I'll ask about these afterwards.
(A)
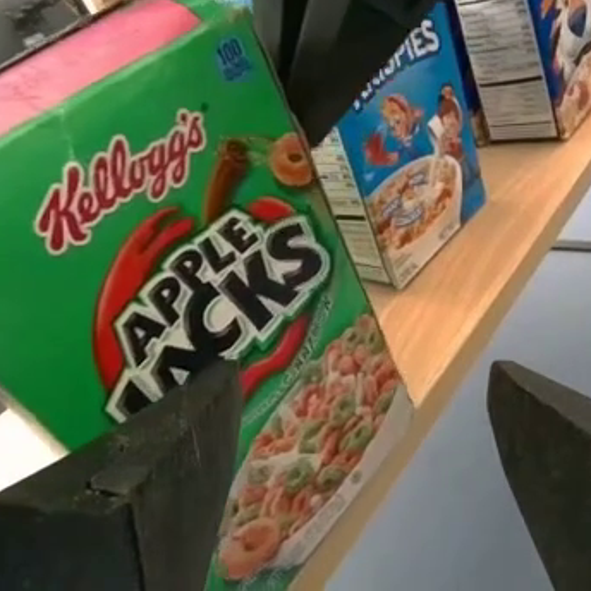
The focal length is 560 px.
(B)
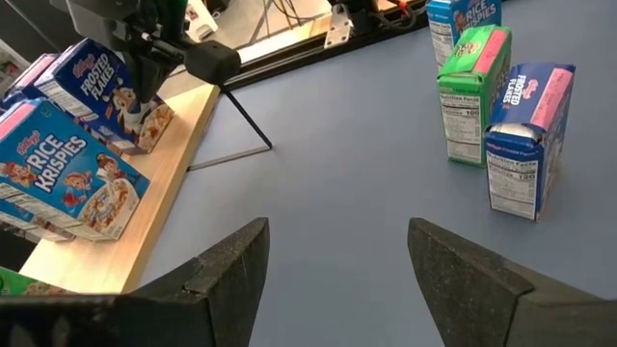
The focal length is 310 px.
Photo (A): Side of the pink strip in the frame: left.
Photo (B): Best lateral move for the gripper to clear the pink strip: left.
